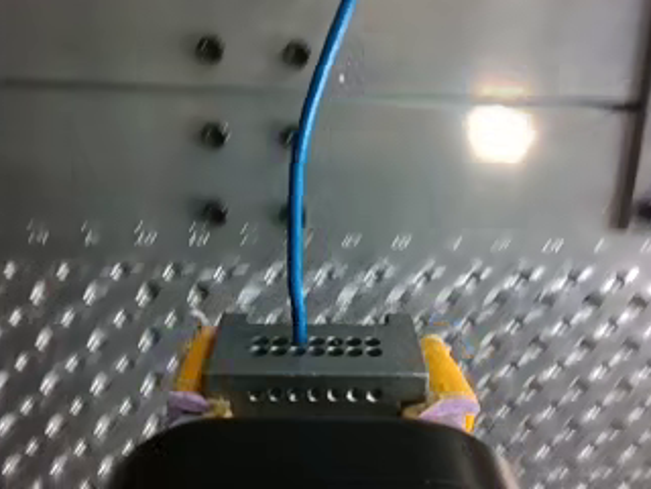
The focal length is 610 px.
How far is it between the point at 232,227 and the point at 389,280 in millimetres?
65

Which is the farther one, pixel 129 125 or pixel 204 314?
pixel 204 314

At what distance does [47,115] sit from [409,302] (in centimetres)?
15.3

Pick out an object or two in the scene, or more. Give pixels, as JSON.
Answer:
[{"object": "blue cable", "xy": [300, 204]}, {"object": "dark connector", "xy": [314, 359]}]

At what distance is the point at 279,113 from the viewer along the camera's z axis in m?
0.225

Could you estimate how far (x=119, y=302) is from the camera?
0.783 feet

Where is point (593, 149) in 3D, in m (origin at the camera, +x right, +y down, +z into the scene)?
(0.101, -0.036, 0.237)

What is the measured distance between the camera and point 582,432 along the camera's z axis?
0.882ft

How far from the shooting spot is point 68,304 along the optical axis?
9.35 inches

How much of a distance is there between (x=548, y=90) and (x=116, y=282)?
0.584 feet

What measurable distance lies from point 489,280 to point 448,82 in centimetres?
7.9

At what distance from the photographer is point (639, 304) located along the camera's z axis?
255 mm

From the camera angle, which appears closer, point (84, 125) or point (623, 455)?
point (84, 125)

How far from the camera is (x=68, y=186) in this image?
0.226 meters

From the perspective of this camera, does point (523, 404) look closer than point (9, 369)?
No

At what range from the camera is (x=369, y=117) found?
22.8cm

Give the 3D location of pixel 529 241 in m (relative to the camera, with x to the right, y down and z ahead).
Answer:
(0.081, -0.001, 0.244)

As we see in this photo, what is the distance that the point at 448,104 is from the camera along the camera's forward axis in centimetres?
22.9
